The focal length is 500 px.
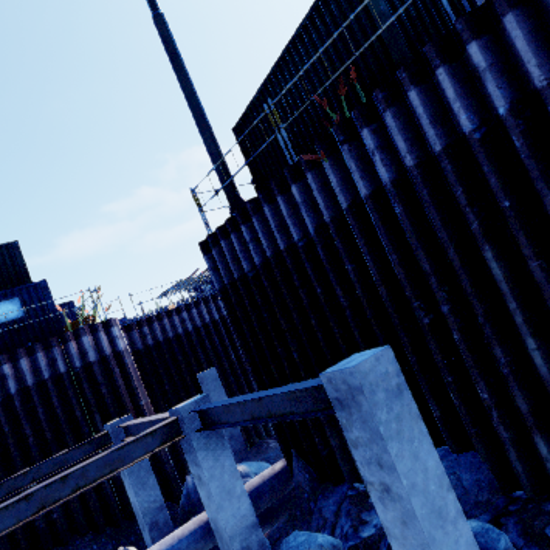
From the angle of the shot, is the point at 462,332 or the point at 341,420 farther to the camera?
the point at 462,332

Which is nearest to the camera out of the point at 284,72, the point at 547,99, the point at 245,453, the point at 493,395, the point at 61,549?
the point at 547,99

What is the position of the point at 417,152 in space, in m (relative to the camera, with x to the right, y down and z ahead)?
(2.01, -1.73, 6.68)

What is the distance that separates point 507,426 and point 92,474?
6.50 metres

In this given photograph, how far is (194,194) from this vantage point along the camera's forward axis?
12.4 metres

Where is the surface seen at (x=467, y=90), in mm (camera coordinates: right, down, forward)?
(2416, -2322, 5880)

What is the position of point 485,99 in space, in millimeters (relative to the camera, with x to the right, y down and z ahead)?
(2599, -2165, 5763)

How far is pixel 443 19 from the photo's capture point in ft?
26.7

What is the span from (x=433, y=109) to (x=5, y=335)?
18078 mm

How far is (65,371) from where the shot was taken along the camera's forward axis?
17.6 metres

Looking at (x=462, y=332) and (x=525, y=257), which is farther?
(x=462, y=332)

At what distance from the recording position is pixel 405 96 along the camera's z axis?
21.8 ft

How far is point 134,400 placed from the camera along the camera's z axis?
1847 cm

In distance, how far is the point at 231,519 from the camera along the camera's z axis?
916cm

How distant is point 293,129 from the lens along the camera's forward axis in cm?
1067

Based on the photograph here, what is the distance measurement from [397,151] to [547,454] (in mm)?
4556

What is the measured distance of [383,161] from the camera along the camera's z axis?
23.4 ft

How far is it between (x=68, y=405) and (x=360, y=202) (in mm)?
13678

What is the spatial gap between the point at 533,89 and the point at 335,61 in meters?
4.42

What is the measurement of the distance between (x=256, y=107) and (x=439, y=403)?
25.7 feet

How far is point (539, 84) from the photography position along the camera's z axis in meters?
5.11

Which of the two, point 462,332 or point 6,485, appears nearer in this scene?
point 462,332

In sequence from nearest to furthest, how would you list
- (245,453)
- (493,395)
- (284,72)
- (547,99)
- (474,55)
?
1. (547,99)
2. (474,55)
3. (493,395)
4. (284,72)
5. (245,453)
